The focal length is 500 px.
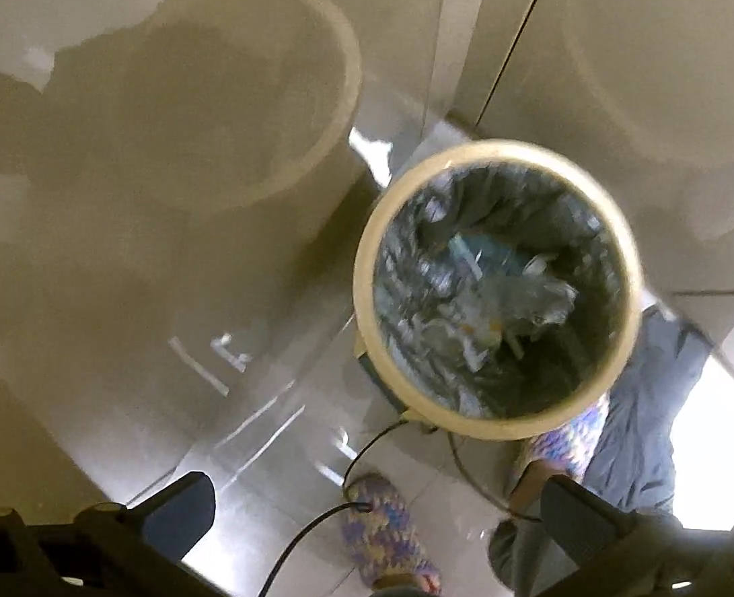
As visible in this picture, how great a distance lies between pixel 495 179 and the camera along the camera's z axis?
0.51 meters

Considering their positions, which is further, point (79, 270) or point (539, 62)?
point (539, 62)

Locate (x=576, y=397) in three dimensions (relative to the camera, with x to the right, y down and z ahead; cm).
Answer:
(20.8, 9.5, 46.0)

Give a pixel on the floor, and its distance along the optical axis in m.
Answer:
[272,395], 0.705 m

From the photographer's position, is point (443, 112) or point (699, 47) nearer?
point (699, 47)

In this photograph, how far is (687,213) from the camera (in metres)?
0.43

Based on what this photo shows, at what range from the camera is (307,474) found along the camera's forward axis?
28.77 inches

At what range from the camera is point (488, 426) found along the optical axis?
0.46m

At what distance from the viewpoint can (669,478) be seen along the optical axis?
651 mm

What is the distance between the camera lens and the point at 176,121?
164mm

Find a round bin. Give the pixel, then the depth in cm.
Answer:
(393, 381), 46.6 cm

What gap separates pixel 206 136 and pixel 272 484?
652 mm

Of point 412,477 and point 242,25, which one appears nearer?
point 242,25

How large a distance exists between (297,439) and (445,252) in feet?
1.18

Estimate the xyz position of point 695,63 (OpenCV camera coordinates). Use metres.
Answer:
(0.217, -0.169, 0.259)

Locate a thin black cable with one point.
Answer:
(285,554)

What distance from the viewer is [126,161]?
6.08 inches

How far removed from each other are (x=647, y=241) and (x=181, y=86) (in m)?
0.57

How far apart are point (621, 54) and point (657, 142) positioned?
0.327 ft

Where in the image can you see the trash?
(501, 301)

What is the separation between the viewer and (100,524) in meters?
0.08
